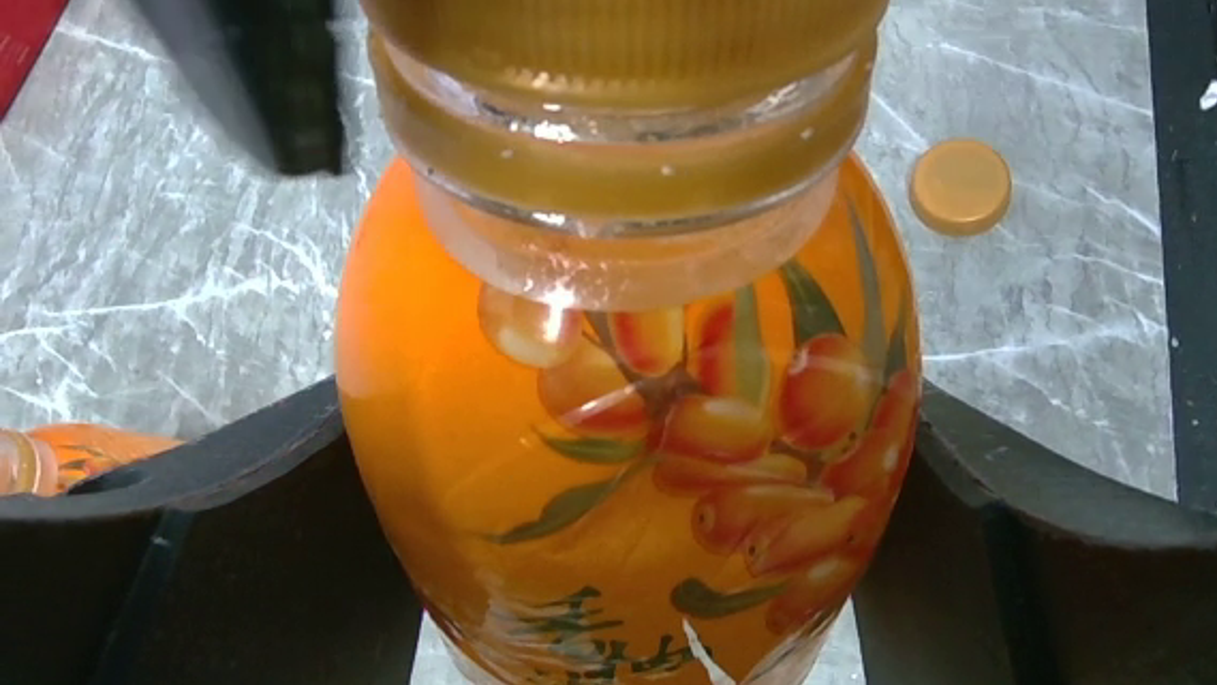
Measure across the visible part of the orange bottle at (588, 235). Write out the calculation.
Real size ≈ 5.2 cm
Endpoints: (357, 237), (896, 233)
Apparent size = √((896 - 357)² + (237 - 233)²) = 539 px
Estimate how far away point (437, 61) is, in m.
0.052
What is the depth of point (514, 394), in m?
0.066
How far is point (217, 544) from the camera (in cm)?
6.9
